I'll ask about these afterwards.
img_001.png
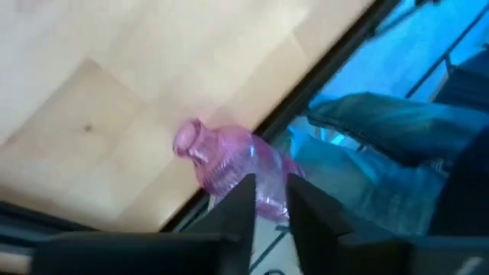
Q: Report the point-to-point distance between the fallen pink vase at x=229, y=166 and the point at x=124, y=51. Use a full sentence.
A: Measured point to point, the fallen pink vase at x=229, y=166 and the point at x=124, y=51 are 10.5 centimeters apart.
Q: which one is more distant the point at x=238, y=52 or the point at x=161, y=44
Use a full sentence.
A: Of the pair the point at x=238, y=52 and the point at x=161, y=44, the one farther out is the point at x=238, y=52.
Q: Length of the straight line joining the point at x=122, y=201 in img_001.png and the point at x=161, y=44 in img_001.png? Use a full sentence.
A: The vector from the point at x=122, y=201 in img_001.png to the point at x=161, y=44 in img_001.png has a length of 13.2 centimeters.
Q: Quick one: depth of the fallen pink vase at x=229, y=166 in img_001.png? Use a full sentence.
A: Along the camera's viewing axis, the fallen pink vase at x=229, y=166 in img_001.png is 18.8 centimeters out.
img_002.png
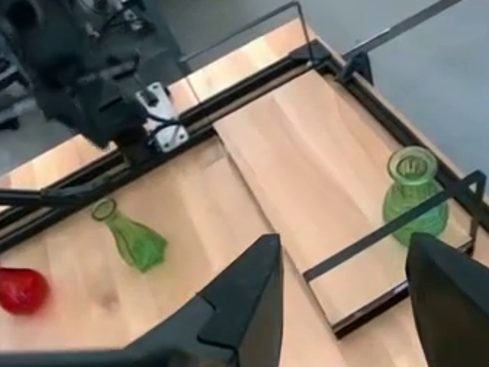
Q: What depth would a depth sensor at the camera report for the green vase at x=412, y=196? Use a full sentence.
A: The green vase at x=412, y=196 is at a depth of 48.6 centimeters.
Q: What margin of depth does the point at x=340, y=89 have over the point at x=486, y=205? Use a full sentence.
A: The camera's distance to the point at x=340, y=89 is greater than its distance to the point at x=486, y=205 by 19.5 centimeters.
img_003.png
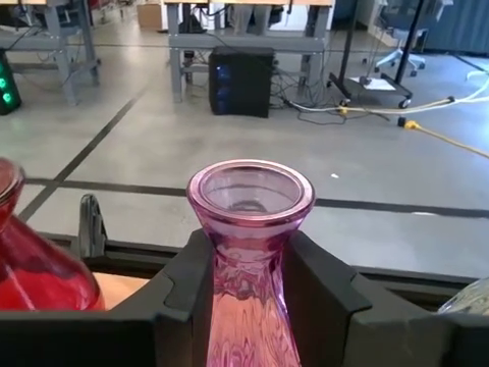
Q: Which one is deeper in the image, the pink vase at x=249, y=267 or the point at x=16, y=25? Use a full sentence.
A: Given the point at x=16, y=25 and the pink vase at x=249, y=267, the farther one from the lens is the point at x=16, y=25.
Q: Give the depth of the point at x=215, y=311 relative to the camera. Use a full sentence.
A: The camera sees the point at x=215, y=311 at a depth of 10.4 centimeters.
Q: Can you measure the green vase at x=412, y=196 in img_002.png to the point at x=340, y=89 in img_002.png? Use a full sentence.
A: Taking depth into account, the green vase at x=412, y=196 in img_002.png and the point at x=340, y=89 in img_002.png are 34.3 centimeters apart.
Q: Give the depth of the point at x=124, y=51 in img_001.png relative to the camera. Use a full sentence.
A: The distance from the camera to the point at x=124, y=51 in img_001.png is 15.8 centimeters.
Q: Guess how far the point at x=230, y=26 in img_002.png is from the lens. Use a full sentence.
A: In camera coordinates, the point at x=230, y=26 in img_002.png has a depth of 262.9 centimeters.
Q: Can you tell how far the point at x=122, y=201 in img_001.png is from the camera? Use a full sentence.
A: The camera sees the point at x=122, y=201 in img_001.png at a depth of 20.8 centimeters.
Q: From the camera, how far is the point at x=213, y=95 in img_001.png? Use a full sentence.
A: From the look of it, the point at x=213, y=95 in img_001.png is 20.5 centimeters from the camera.
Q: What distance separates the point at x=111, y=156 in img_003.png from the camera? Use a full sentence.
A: The distance from the camera to the point at x=111, y=156 in img_003.png is 193.0 centimeters.
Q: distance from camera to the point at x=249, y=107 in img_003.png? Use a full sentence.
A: The point at x=249, y=107 in img_003.png has a depth from the camera of 246.3 centimeters.
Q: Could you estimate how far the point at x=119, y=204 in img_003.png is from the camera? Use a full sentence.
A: Along the camera's viewing axis, the point at x=119, y=204 in img_003.png is 158.1 centimeters out.
